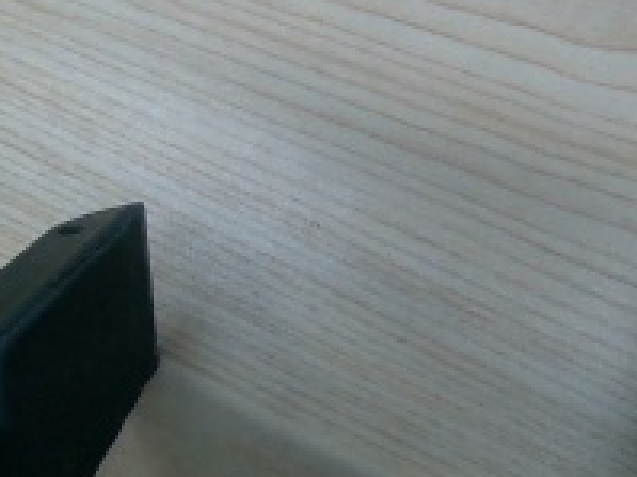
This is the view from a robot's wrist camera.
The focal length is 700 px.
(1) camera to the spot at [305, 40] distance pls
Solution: 0.124 meters.
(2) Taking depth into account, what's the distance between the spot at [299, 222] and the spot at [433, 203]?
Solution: 0.021 meters.
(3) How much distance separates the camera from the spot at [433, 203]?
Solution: 0.108 meters.
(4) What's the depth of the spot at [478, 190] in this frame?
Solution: 0.109 meters.
